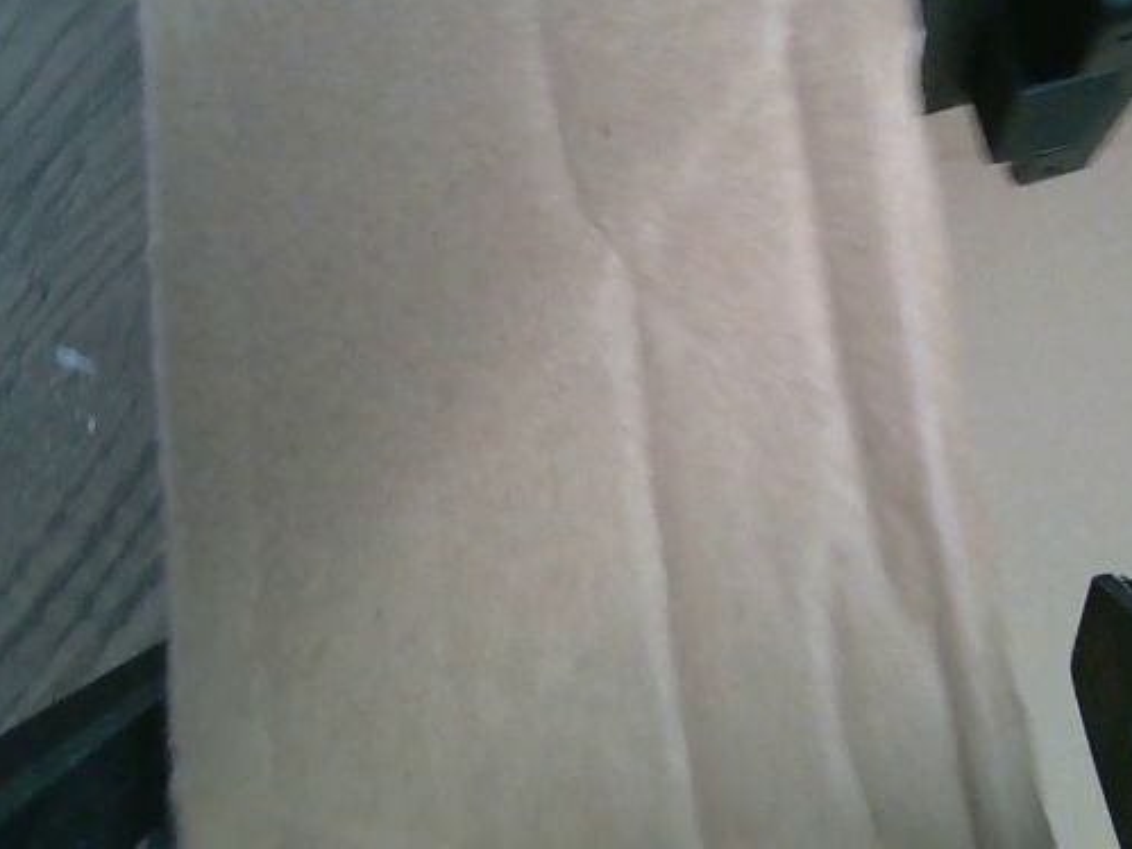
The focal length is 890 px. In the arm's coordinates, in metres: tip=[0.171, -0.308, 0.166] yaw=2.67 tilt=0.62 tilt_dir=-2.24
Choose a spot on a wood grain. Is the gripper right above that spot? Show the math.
Wood grain: pixel (57, 418)
Where the gripper would land: (622, 534)
Offset right in the picture ~ -0.151 m
Offset up in the picture ~ 0.032 m
Picture right, in the arm's axes = (cos(yaw), sin(yaw)) = (cos(2.67), sin(2.67)) = (-0.891, 0.454)
Picture up, in the arm's axes = (-sin(yaw), cos(yaw)) = (-0.454, -0.891)
Move = offset right * picture right + offset up * picture up = -0.151 * (-0.891, 0.454) + 0.032 * (-0.454, -0.891) = (0.120, -0.097) m
Target = tip + move = (0.171, -0.308) + (0.120, -0.097) = (0.291, -0.405) m
Distance to move = sqrt(0.120**2 + (-0.097)**2) = 0.154 m
Lined up (within 0.02 m)? 0.154 >= 0.02, so no
